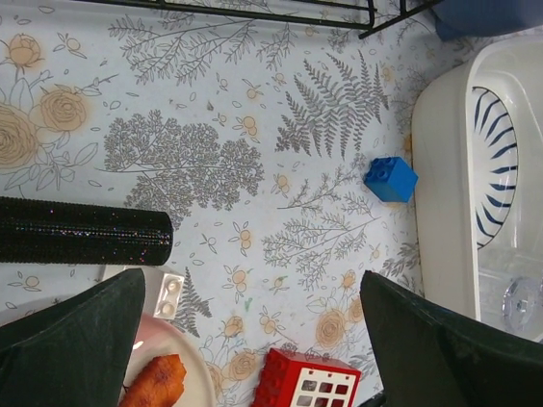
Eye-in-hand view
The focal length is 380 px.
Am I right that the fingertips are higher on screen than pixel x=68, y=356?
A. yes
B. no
A.
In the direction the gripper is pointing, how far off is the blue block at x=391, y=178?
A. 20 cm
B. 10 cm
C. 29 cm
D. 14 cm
A.
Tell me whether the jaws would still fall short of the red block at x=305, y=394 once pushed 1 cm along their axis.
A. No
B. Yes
B.
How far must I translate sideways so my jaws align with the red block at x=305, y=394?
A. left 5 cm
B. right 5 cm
B.
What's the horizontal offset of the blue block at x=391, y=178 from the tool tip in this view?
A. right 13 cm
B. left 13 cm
A.
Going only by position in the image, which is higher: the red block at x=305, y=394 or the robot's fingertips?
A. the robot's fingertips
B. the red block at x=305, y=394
A.
